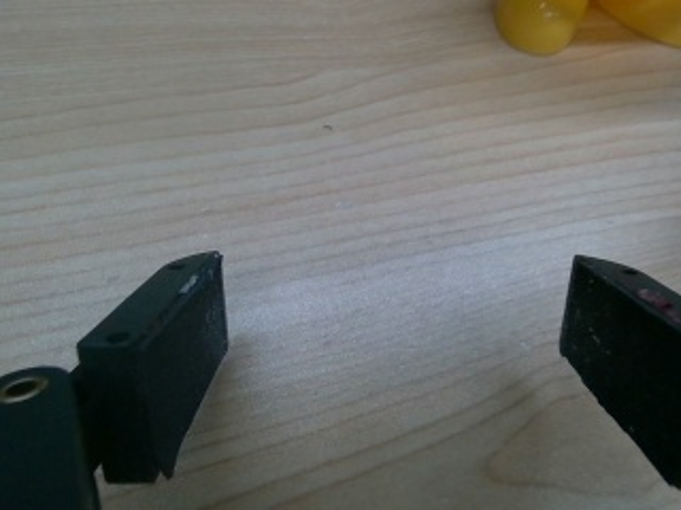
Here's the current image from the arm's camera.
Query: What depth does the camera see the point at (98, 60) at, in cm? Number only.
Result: 15.5
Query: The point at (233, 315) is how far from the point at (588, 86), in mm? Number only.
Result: 148
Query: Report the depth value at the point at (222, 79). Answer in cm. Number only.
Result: 15.4
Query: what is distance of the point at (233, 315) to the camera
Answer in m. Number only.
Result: 0.113
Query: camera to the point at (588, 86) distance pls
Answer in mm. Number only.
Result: 164
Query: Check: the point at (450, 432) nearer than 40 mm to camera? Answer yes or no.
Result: No.
